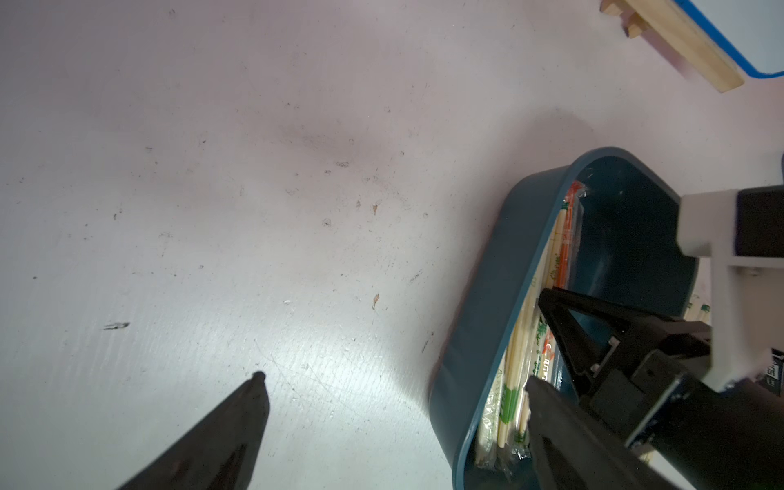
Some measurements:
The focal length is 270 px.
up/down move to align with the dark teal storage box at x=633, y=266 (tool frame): Down: 0.046 m.
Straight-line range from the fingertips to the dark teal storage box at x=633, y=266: 0.275 m.
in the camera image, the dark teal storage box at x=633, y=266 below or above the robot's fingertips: Above.
